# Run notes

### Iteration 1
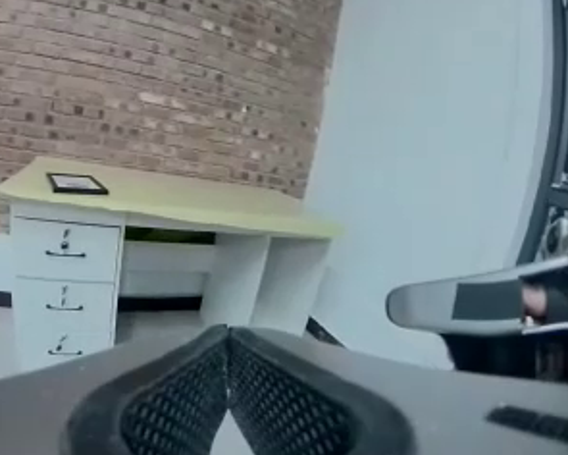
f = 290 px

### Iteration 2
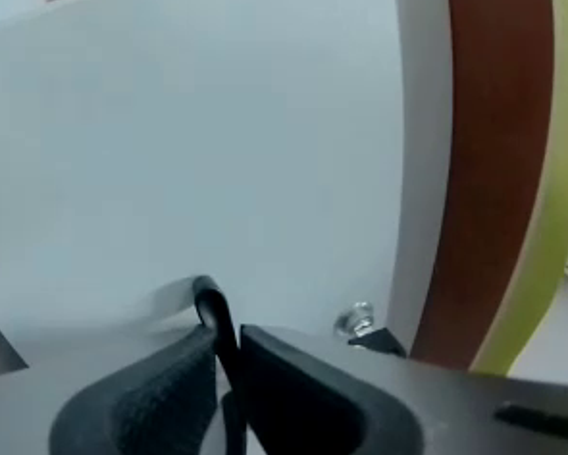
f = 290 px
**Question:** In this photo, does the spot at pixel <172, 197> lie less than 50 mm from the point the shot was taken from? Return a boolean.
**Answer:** false

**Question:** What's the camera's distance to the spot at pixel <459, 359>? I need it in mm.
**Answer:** 222 mm

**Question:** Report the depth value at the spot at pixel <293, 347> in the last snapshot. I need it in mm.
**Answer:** 94 mm

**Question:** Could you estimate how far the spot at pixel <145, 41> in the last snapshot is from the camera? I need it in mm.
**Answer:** 81 mm

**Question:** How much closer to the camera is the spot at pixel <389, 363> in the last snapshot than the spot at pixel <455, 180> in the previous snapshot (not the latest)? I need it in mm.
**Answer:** 1069 mm

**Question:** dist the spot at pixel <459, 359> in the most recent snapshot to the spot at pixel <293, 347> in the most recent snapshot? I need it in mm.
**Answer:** 201 mm

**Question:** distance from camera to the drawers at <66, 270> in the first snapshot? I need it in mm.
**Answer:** 694 mm

